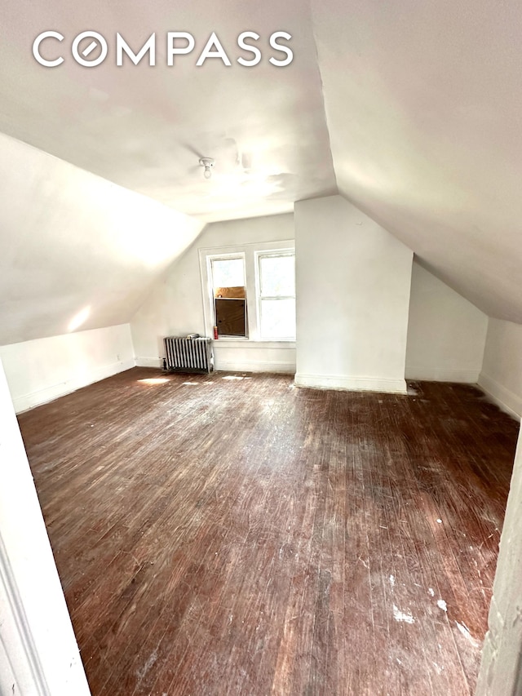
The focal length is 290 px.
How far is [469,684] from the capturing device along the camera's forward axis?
1.01 m

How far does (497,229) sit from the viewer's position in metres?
1.50

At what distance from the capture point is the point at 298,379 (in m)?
4.09

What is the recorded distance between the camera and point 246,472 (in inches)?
87.8

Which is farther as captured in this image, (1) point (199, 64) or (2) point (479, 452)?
(2) point (479, 452)

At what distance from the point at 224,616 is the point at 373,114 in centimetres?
238

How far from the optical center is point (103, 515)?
187 centimetres

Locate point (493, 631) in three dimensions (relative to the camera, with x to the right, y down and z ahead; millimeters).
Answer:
(427, 522, 531)

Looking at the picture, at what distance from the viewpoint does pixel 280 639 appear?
1167 mm

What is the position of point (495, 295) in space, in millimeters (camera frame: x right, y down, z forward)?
(2172, -484, 2678)

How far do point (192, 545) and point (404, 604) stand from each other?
42.1 inches

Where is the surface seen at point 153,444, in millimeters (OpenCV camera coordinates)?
(-1003, 900, 2703)

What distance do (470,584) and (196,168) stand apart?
322 centimetres

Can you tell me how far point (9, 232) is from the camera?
7.44ft

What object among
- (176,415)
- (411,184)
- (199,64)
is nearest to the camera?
(199,64)

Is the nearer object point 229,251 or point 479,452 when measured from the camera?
point 479,452

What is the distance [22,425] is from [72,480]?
4.99 ft

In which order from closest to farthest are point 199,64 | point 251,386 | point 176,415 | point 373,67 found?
point 373,67 → point 199,64 → point 176,415 → point 251,386

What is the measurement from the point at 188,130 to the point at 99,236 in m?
1.71

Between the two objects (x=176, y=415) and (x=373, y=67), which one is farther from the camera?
(x=176, y=415)

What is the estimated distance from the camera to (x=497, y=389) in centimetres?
339

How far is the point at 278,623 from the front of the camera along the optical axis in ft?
4.01

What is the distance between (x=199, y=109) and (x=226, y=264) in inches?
122
